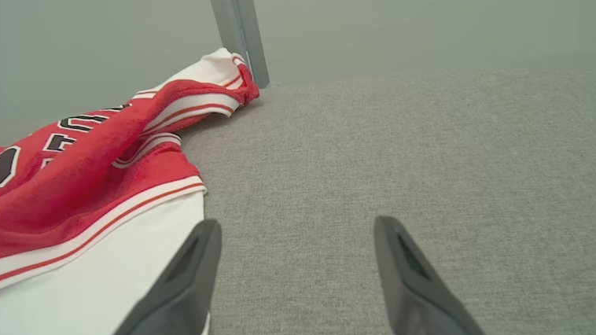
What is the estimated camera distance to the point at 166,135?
326 millimetres

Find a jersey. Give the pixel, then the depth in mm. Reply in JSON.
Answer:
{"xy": [41, 207], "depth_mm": 232}

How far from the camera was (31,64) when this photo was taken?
30.63 inches

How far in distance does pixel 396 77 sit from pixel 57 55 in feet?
2.250

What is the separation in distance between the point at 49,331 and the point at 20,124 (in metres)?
0.401

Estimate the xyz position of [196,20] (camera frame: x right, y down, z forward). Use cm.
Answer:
(-18.2, -26.4, 71.8)

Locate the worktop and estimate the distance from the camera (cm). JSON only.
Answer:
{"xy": [487, 154], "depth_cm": 26.6}

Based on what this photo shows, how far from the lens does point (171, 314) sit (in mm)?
74

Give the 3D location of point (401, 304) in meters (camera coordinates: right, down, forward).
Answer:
(0.022, 0.029, 0.082)

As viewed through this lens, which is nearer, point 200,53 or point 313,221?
point 313,221

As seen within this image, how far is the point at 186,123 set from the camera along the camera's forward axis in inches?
13.59

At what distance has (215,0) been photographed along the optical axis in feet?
2.296

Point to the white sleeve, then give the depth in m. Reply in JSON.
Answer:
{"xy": [71, 311], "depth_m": 0.202}

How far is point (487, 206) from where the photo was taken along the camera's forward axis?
0.743 feet

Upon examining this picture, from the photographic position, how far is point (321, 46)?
2.423ft

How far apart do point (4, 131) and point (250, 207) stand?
0.404 metres

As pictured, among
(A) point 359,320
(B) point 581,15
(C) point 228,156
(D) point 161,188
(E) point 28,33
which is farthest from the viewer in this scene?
(E) point 28,33

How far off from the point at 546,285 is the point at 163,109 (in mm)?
287

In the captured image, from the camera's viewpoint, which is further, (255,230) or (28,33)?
(28,33)

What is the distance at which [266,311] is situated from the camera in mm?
189
